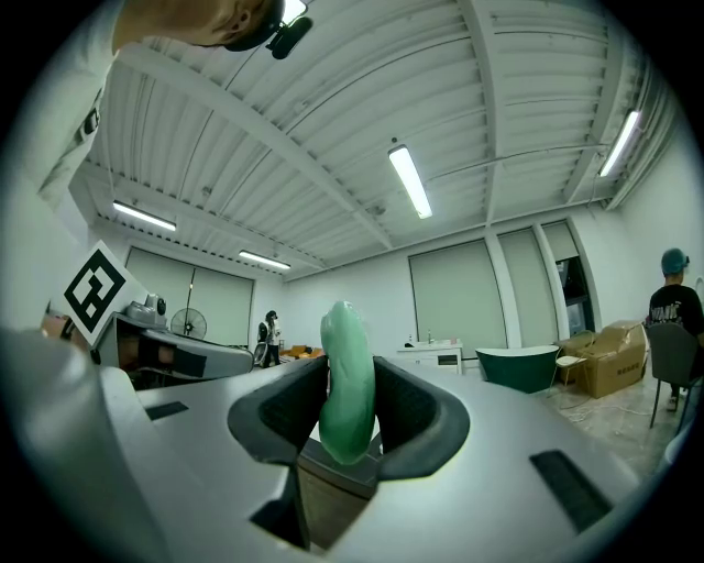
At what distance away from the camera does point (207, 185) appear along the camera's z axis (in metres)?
1.647

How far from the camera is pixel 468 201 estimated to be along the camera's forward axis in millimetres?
2203

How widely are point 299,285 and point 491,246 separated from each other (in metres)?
4.847

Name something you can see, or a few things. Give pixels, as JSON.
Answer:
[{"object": "upright green soap bar", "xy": [348, 345]}]

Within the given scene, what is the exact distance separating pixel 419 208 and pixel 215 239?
3906 millimetres

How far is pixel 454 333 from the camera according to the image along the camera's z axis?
8.478 feet

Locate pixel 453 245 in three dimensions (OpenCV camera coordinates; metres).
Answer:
(2.003, -0.629, 2.944)

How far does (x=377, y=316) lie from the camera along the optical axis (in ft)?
11.115

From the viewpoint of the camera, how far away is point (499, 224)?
2.427 meters

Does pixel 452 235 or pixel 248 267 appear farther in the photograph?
pixel 248 267

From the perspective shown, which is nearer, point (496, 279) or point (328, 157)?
point (328, 157)

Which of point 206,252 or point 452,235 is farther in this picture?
point 206,252

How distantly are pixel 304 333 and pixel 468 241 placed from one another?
176.23 inches

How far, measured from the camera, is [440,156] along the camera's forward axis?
152.2 cm

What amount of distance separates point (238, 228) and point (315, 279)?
2.495m

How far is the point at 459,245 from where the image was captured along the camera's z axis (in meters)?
2.889

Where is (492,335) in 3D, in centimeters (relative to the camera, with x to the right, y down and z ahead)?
(236.8, 98.5, 222.9)

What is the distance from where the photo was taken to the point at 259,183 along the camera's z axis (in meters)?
1.803
